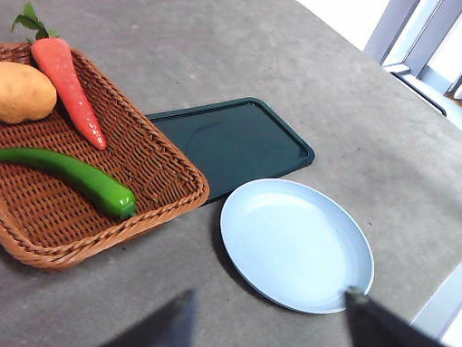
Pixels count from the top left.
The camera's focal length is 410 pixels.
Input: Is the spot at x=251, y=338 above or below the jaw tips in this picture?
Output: below
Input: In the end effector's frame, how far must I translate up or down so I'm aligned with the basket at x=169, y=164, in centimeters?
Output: 3.2 cm down
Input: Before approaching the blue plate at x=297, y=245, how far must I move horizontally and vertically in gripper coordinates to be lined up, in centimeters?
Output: 3.3 cm to the right, 14.1 cm down
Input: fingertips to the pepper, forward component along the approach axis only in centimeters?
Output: 28.5 cm
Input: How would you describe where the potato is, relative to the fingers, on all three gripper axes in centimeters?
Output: 26.7 cm to the left, 4.7 cm up, 32.6 cm forward
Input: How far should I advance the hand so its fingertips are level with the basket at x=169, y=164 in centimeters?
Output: 33.1 cm
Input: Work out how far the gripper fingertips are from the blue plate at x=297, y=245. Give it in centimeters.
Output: 38.2 cm
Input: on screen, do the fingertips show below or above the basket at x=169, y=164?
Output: below
